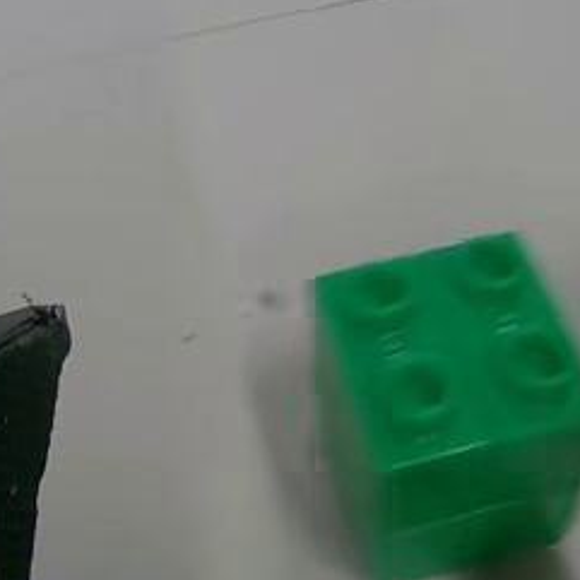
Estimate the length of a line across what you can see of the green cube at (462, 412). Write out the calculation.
True size ~ 4.5 cm
Edge pixels: (421, 253), (499, 553)
Size in pixels = sqrt((499 - 421)**2 + (553 - 253)**2) = 310 px
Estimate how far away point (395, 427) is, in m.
0.116
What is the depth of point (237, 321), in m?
0.171
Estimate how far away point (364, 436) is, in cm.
11.8
